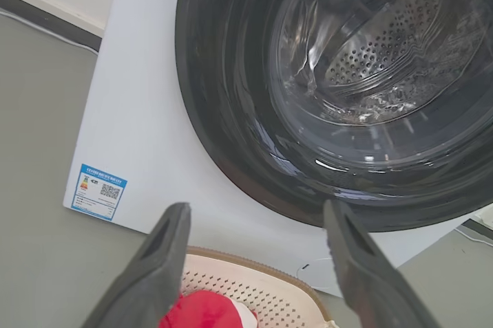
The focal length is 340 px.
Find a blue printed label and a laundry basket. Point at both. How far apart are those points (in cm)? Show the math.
Blue printed label: pixel (101, 186), depth ≈ 54.2 cm
Laundry basket: pixel (297, 325), depth ≈ 54.7 cm
Gap across the image ≈ 39.0 cm
Depth gap = 54.7 − 54.2 = 0.5 cm
Straight-line distance = √(gap across the image² + depth gap²) = √(39.0² + 0.5²) = 39.0 cm
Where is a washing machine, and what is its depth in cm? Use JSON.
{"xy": [376, 66], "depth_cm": 42.3}
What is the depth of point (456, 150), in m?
0.459
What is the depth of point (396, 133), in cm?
47.8
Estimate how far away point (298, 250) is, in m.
0.614
